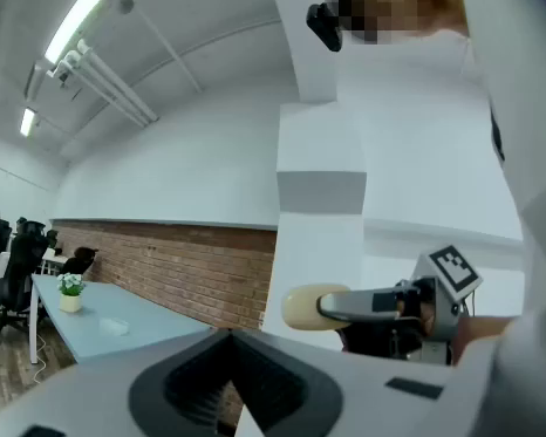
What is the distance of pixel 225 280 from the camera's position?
105.9cm

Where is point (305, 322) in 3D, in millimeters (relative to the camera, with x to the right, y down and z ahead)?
(40, 115, 181)

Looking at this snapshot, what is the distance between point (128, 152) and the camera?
172.8 cm

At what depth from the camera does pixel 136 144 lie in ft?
5.686

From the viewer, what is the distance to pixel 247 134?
1.309 m

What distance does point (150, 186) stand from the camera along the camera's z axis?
4.454 feet

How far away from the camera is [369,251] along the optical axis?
894 millimetres

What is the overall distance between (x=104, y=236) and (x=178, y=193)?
1355 mm

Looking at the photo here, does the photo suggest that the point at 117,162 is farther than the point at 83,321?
Yes

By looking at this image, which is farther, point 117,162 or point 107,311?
point 117,162

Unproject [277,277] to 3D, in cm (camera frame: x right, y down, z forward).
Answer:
(2.6, 28.3, 83.3)

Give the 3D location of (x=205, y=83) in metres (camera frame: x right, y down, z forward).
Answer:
(-0.698, -1.617, 1.744)

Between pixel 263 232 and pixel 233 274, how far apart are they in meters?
0.333

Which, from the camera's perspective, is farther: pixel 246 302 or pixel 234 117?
pixel 234 117

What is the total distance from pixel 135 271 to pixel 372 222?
72.78 inches

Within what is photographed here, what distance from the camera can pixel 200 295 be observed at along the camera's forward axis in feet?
3.430

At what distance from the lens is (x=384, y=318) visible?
14.6cm

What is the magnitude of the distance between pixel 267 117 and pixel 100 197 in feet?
7.141

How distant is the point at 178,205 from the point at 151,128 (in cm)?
142.3

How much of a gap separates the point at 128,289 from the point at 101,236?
99.7 cm

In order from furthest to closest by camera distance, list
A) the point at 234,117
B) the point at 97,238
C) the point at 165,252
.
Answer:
the point at 97,238 → the point at 234,117 → the point at 165,252

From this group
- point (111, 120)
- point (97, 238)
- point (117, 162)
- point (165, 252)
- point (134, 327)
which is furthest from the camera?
point (111, 120)

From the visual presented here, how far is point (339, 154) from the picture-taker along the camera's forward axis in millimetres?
833
